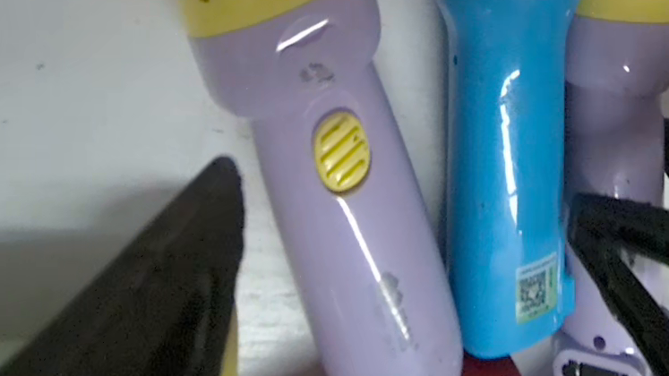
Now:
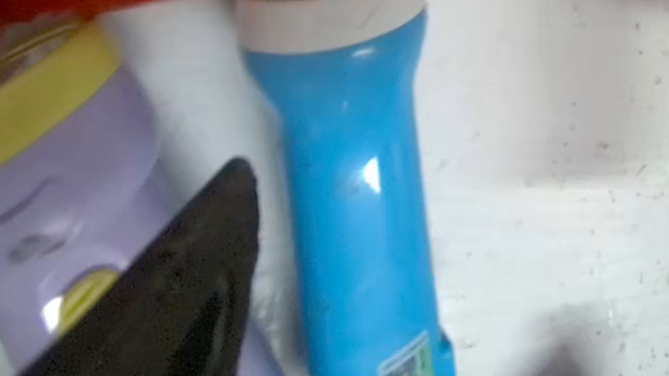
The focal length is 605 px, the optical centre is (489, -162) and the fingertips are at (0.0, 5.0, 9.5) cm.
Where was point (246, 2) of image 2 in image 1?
out of view
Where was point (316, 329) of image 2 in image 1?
[467, 228]
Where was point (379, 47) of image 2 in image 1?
out of view
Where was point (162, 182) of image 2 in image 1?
[374, 72]
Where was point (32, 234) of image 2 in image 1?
[316, 62]
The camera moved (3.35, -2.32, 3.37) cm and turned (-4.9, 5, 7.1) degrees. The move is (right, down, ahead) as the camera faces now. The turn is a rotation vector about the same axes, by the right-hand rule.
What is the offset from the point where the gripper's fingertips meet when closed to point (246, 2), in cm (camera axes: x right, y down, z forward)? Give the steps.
In image 1: out of view, so can't triangulate
Depth by eye ≈ 14.2 cm
Right of the camera ≈ -5.7 cm
Down from the camera ≈ 3.6 cm
Offset = (right, down, depth) − fingertips = (-5.7, 3.6, 14.2) − (0.0, 5.0, 9.5) = (-5.7, -1.4, 4.7) cm
Would the fingertips close on that exact spot? no
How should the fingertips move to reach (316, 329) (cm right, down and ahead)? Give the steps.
In image 1: (467, 228)
Lens distortion: small
Corrected for the turn = (467, 228) rotated by (4.9, -5, -7.1) degrees = (460, 163)
Disparity in y = 163 − 329 = -166 px
Pixels from centre = 163 − (-162) = 325 px
Depth = (focal length × move down − pixels from centre × move ahead) / disparity = (605 × (-2.32) − 325 × 3.37) / (-166) = (-1403.6 − 1095.25) / (-166) = -2498.85 / (-166) = 15.1 cm
Right of the camera ≈ -4.3 cm
Down from the camera ≈ 11.5 cm
Offset = (right, down, depth) − fingertips = (-4.3, 11.5, 15.1) − (0.0, 5.0, 9.5) = (-4.3, 6.5, 5.6) cm
Would the fingertips close on that exact spot? no
